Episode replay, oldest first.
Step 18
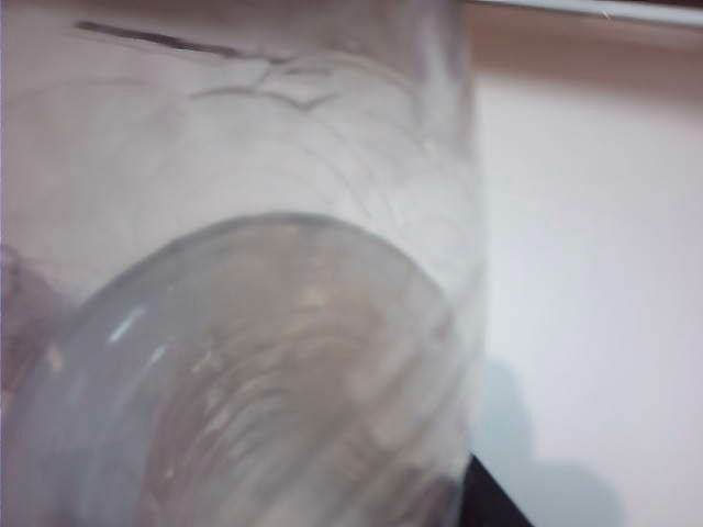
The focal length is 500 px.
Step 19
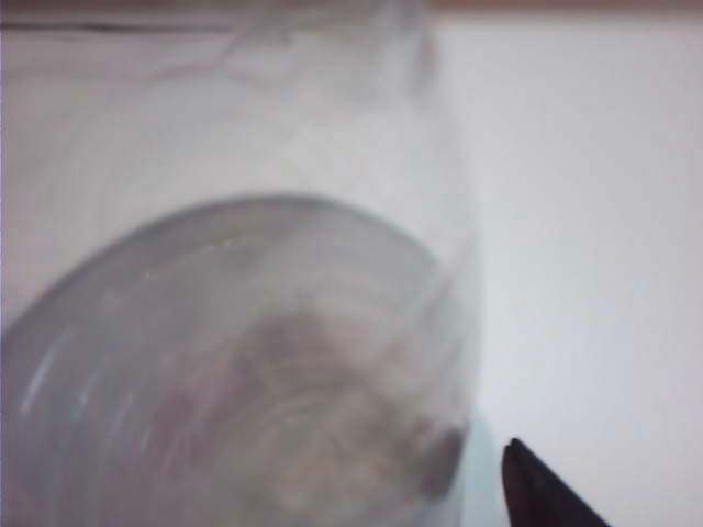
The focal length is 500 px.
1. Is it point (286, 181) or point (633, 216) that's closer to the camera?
point (633, 216)
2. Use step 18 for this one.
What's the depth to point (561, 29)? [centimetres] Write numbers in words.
forty-six centimetres
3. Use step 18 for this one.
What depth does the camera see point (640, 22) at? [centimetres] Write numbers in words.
forty-five centimetres
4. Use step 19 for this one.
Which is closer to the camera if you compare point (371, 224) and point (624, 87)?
point (371, 224)
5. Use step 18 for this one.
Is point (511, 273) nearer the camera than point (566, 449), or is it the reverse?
point (566, 449)
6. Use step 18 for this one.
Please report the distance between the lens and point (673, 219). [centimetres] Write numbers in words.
thirty-four centimetres
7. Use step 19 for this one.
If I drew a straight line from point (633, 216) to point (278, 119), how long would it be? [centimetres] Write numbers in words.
twenty-two centimetres
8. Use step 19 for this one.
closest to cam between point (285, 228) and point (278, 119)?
point (285, 228)
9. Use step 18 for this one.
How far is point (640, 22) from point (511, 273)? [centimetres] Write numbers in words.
twenty-nine centimetres
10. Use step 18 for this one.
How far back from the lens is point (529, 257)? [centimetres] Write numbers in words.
thirty-four centimetres
